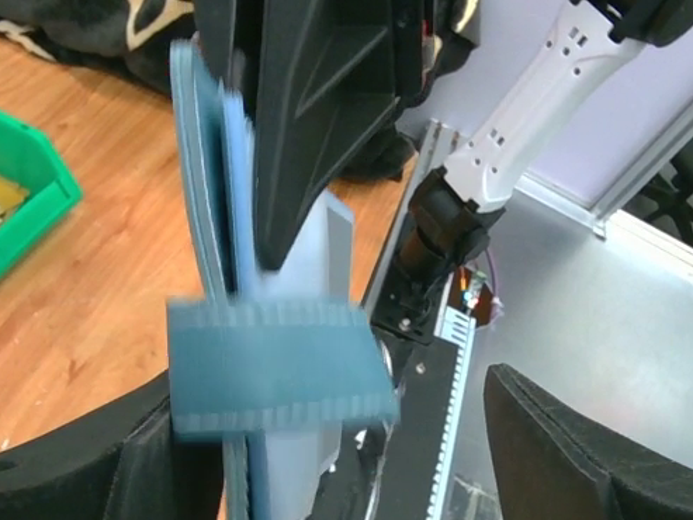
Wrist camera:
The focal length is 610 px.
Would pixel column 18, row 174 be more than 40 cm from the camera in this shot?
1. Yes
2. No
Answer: 1
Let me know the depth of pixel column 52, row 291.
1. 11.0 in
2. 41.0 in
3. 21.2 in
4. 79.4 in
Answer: 3
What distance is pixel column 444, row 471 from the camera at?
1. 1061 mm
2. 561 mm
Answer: 2
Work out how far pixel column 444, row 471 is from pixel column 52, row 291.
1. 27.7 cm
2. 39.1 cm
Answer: 2
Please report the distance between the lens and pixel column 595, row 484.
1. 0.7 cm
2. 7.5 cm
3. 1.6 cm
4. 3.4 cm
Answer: 2
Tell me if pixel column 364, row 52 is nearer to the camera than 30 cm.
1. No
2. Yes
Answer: 2
